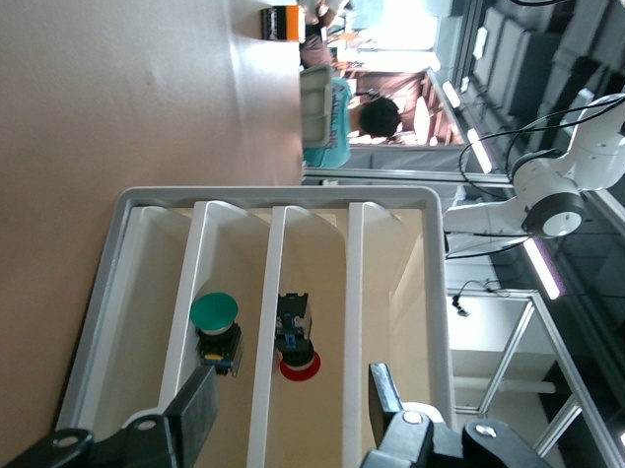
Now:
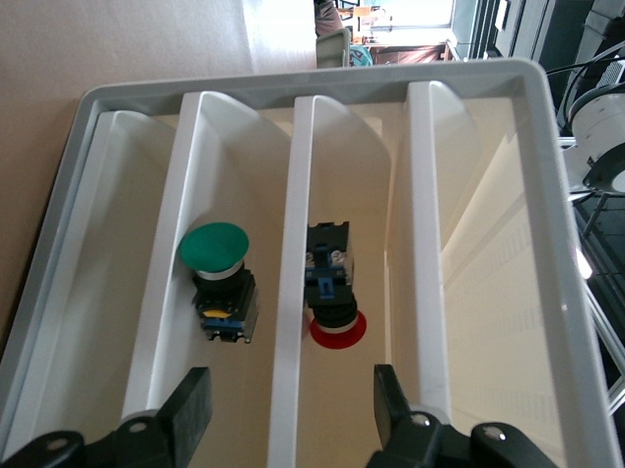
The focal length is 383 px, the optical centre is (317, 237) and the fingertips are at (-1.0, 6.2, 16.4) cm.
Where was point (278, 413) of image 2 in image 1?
[255, 427]
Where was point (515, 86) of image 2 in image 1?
[421, 204]
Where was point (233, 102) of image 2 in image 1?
[229, 207]
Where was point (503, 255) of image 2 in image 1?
[416, 317]
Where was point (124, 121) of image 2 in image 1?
[150, 214]
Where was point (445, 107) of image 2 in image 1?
[375, 216]
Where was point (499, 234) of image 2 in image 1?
[415, 302]
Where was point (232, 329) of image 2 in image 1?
[223, 366]
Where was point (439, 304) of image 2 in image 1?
[358, 358]
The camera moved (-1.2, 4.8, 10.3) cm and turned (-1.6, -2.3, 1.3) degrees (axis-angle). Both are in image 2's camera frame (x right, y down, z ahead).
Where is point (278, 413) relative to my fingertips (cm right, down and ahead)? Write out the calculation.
Same point in image 1: (255, 427)
Lens distortion: small
Without the rotation = (255, 427) rotated by (1.6, 2.3, -1.3) degrees = (276, 414)
Parallax in x = 276 − 278 = -2 px, too small to triangulate
Depth ≈ 17.1 cm
Right of the camera = (x − centre x) × depth ÷ focal length = (278 − 317) × 17.1 ÷ 383 = -1.7 cm
Down from the camera = (y − centre y) × depth ÷ focal length = (413 − 237) × 17.1 ÷ 383 = 7.9 cm
Offset = (right, down, depth) − fingertips = (-1.7, 7.9, 17.1) − (-1.0, 6.2, 16.4) = (-0.7, 1.7, 0.7) cm
Is that point where the fingertips would close? maybe
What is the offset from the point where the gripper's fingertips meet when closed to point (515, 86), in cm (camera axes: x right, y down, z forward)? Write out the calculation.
Same point in image 1: (421, 204)
Lens distortion: small
Without the rotation = (421, 204) rotated by (1.6, 2.3, -1.3) degrees = (437, 190)
Parallax in y = 190 − 86 = 104 px
Pixels from centre = 190 − 237 = -47 px
Depth = (focal length × move down − pixels from centre × move ahead) ÷ parallax = (383 × 4.8 − (-47) × 10.3) ÷ 104 = (1838.4 − (-484.1)) ÷ 104 = 2322.5 ÷ 104 = 22.3 cm
Right of the camera = (x − centre x) × depth ÷ focal length = (515 − 317) × 22.3 ÷ 383 = 11.5 cm
Down from the camera = (y − centre y) × depth ÷ focal length = (86 − 237) × 22.3 ÷ 383 = -8.8 cm
Offset = (right, down, depth) − fingertips = (11.5, -8.8, 22.3) − (-1.0, 6.2, 16.4) = (12.5, -15.0, 5.9) cm
Is that point where the fingertips would close? no
